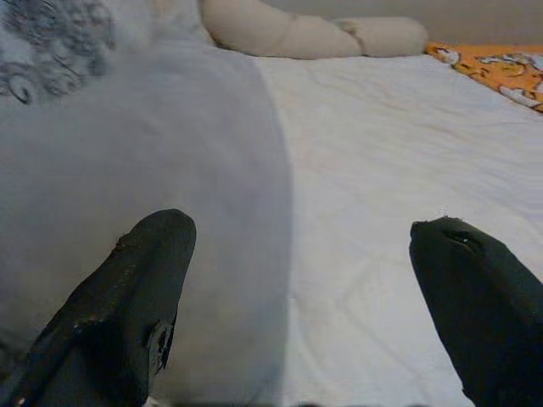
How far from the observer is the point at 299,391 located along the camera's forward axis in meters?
0.263

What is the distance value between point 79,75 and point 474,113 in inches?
30.93

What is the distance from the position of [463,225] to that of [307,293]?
0.270 meters

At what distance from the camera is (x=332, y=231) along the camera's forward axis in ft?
1.395

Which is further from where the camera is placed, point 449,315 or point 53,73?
point 53,73

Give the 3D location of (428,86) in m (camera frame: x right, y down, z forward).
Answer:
(0.399, -0.309, 0.899)

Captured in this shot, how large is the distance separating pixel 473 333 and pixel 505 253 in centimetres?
1.9

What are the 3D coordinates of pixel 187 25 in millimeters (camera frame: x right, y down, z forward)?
(-188, -391, 752)

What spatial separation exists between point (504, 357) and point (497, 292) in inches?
0.47

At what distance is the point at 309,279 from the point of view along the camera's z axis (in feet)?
1.170

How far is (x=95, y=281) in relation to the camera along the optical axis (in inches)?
2.55

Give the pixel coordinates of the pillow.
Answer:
(145, 152)

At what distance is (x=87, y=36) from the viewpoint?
1.127ft

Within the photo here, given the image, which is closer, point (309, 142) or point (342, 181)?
point (342, 181)

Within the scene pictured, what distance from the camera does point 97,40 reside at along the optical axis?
1.174ft

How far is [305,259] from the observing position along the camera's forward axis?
0.382 metres

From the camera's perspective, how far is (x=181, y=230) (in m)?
0.092

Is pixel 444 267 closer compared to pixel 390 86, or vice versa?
pixel 444 267
